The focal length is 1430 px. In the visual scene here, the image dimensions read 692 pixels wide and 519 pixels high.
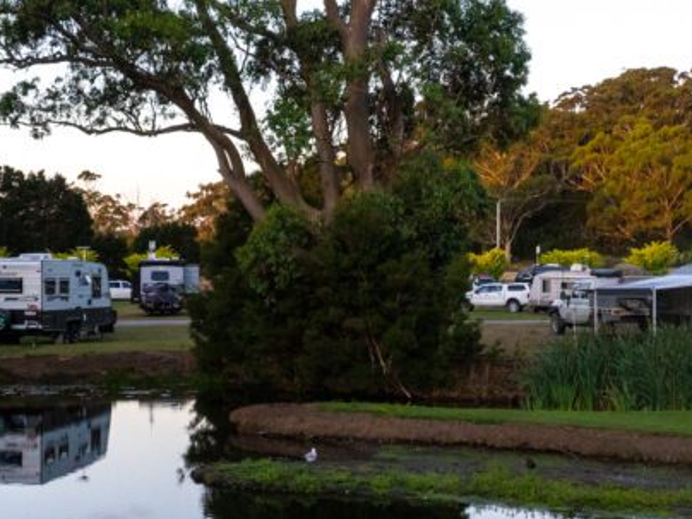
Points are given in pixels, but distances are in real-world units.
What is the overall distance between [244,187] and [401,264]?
213 inches

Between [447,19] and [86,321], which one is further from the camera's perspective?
[86,321]

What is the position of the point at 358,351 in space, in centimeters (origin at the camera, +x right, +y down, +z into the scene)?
(26, 189, 2920)

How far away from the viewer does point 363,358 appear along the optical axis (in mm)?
29314

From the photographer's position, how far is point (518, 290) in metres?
62.3

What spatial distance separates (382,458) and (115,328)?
3219 centimetres

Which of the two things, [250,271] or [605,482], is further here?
[250,271]

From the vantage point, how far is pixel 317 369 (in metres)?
29.4

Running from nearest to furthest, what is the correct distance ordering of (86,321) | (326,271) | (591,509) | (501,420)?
(591,509) → (501,420) → (326,271) → (86,321)

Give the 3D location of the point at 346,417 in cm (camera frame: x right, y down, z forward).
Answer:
(1, 285, 2579)

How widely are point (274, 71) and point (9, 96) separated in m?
6.36

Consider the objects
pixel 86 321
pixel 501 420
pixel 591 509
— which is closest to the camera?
pixel 591 509

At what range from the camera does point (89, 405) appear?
105 feet

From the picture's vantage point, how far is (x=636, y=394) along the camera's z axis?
2569 centimetres

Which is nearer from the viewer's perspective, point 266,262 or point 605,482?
point 605,482

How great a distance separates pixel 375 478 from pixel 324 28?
45.5ft

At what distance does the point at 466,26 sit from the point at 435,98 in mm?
1896

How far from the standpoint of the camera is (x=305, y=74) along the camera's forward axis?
103 feet

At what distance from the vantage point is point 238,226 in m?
33.1

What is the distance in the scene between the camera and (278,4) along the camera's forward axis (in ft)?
102

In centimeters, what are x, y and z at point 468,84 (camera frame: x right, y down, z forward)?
(270, -386, 3177)

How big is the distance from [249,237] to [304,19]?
191 inches

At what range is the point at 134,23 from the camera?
95.8 ft
